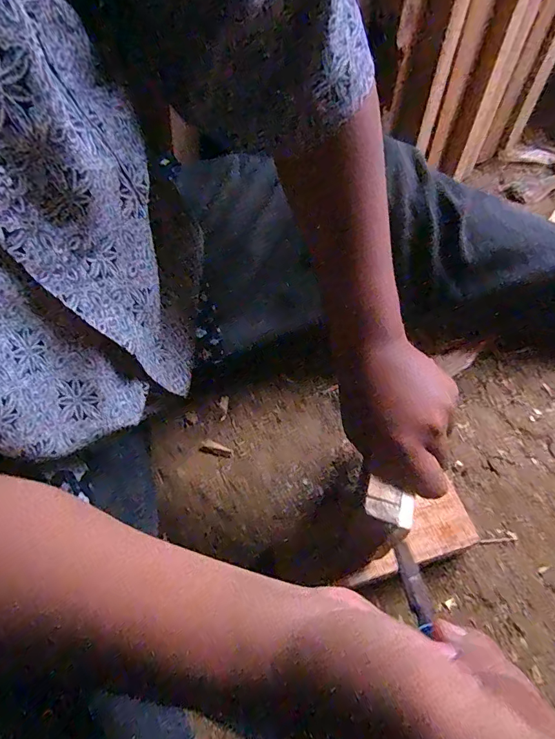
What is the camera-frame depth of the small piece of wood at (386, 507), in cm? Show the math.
Opposite edges: (365, 493), (413, 518)
True size across the view ~ 4.0 cm
Size in the image = sqrt((413 - 365)**2 + (518 - 493)**2) = 54 px
Focal length ~ 410 px
Depth = focal length * true size / size in the image = 410 * 4.0 / 54 = 30.4 cm
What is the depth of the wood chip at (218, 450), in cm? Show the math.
Opposite edges: (200, 445), (233, 454)
True size across the view ~ 4.2 cm
Size in the image = sqrt((233 - 200)**2 + (454 - 445)**2) = 34 px
Depth = focal length * true size / size in the image = 410 * 4.2 / 34 = 50.6 cm
